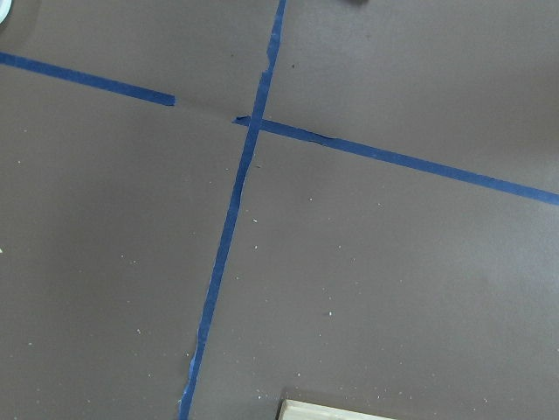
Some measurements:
**Question:** Could you estimate how far the point at (53, 396) is from the camera? Measure in m.
**Answer:** 0.352

**Question:** Could you estimate how far the point at (350, 13) is from the camera? Measure in m.
**Answer:** 0.363

**Question:** Could you estimate how far the point at (127, 320) is from the camera? Measure in m.
**Answer:** 0.356

